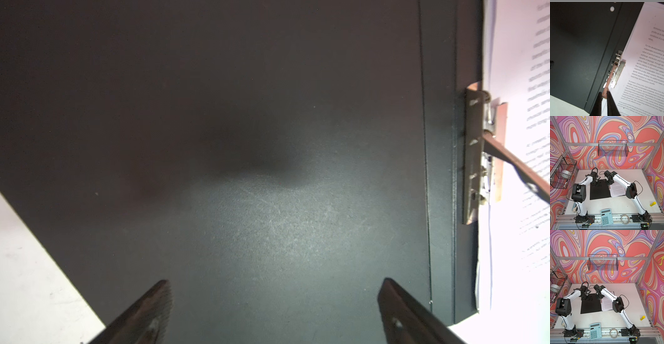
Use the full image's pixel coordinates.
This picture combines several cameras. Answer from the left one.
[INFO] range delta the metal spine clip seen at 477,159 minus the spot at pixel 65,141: 5.4 centimeters
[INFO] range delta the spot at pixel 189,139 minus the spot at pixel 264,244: -2.6 centimeters
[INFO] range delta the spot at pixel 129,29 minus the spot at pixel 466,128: -5.2 centimeters
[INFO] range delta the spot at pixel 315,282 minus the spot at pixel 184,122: 4.6 centimeters
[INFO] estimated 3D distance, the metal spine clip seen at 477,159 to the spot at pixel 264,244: 16.4 centimeters
